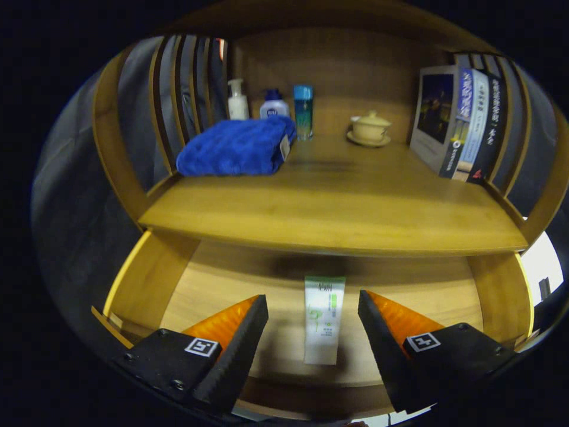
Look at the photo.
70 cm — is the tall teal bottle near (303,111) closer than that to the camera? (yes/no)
Yes
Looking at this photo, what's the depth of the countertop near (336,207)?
Approximately 20.1 cm
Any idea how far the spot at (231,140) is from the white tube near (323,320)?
Approximately 32.4 cm
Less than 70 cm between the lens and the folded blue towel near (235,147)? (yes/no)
Yes
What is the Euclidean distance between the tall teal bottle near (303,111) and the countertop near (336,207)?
Approximately 32.0 cm
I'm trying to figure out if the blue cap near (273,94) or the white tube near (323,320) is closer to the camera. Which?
The white tube
